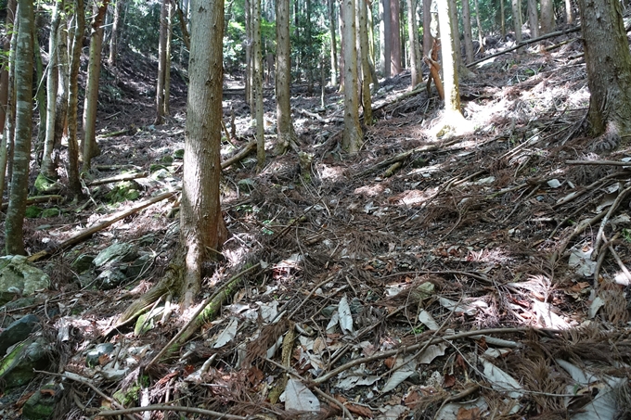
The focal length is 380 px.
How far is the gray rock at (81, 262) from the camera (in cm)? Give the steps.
Edges: (71, 268), (95, 256)
Actual size ≈ 37.6 cm
Size in pixels = √((95 - 71)² + (268 - 256)²) = 27 px
Distance from the camera = focal length · actual size / size in pixels = 380 · 37.6 / 27 = 529.2 cm
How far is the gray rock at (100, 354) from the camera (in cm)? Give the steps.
Edges: (87, 365), (112, 343)
Actual size ≈ 29.5 cm
Size in pixels = √((112 - 87)² + (365 - 343)²) = 33 px
Distance from the camera = focal length · actual size / size in pixels = 380 · 29.5 / 33 = 339.7 cm
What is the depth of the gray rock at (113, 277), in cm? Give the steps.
Edges: (96, 278), (126, 278)
Actual size ≈ 37.3 cm
Size in pixels = 126 - 96 = 30 px
Distance from the camera = focal length · actual size / size in pixels = 380 · 37.3 / 30 = 472.5 cm
